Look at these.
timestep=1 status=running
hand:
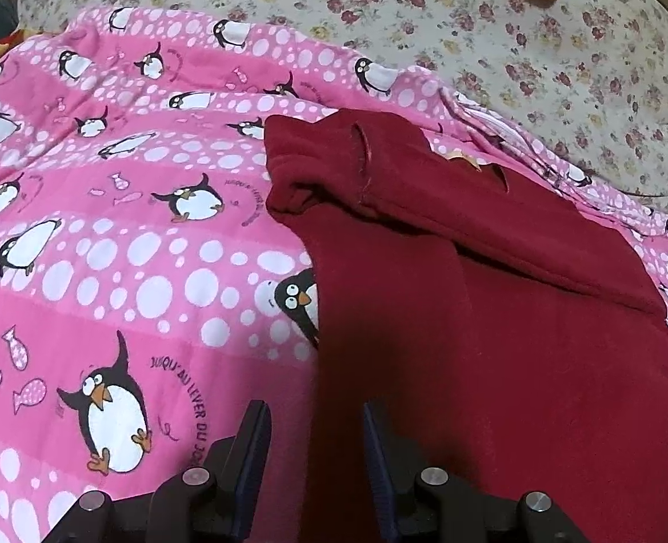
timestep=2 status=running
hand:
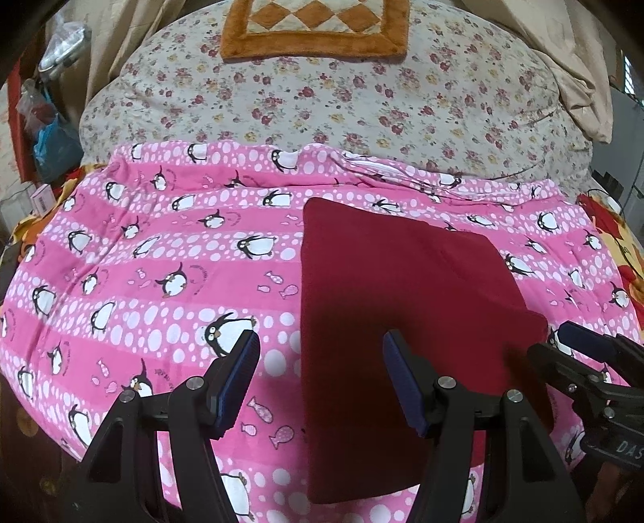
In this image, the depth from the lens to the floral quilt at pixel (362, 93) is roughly 0.41 m.
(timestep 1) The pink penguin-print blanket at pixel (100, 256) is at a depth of 0.16 m.
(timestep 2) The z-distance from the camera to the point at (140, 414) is 0.05 m.
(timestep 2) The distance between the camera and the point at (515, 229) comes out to 0.37 m.
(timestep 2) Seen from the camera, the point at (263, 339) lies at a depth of 0.21 m.
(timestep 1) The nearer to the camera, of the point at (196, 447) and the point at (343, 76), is the point at (196, 447).
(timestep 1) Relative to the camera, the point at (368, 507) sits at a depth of 0.11 m.
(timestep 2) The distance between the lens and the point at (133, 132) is 0.42 m.
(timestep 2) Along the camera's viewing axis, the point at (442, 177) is 0.42 m out.
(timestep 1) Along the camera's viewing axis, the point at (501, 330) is 0.18 m out.
